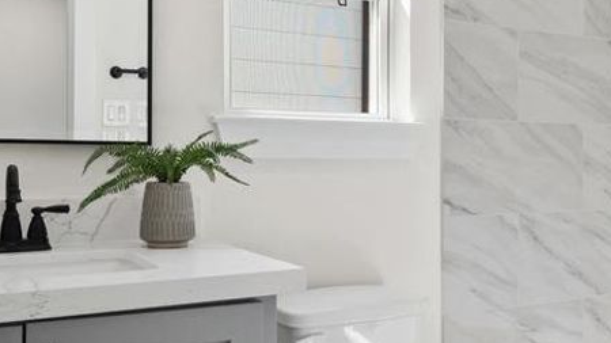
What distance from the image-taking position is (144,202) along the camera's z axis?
1590 millimetres

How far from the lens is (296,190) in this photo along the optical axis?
191 cm

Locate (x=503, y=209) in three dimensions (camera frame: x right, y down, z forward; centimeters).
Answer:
(61, 12, 223)

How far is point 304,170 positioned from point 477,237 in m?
0.62

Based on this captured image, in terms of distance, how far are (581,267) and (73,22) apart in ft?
5.77

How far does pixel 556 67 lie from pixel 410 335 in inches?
42.2

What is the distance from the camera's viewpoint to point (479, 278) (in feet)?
7.17

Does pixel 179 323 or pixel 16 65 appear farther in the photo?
pixel 16 65

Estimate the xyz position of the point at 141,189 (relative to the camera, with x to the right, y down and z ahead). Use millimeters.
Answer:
(-388, 41, 1707)

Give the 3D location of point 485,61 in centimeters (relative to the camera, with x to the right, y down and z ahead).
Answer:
(55, -34, 219)

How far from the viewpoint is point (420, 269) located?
82.3 inches

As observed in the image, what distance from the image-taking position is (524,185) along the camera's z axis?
2265mm

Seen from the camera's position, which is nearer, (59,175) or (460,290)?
(59,175)

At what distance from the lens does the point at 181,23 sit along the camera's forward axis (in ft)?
5.81

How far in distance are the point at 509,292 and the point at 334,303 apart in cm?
75

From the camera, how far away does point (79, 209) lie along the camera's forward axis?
5.23 ft

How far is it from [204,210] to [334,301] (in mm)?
390

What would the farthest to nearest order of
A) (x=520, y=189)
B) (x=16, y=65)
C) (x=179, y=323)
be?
(x=520, y=189) > (x=16, y=65) > (x=179, y=323)

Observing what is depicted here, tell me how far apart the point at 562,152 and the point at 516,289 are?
0.48 metres

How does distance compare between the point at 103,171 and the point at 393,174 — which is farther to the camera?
the point at 393,174

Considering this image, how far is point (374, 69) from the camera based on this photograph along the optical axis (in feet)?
7.04

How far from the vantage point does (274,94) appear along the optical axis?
6.65 feet

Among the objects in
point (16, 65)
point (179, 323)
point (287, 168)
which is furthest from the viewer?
point (287, 168)
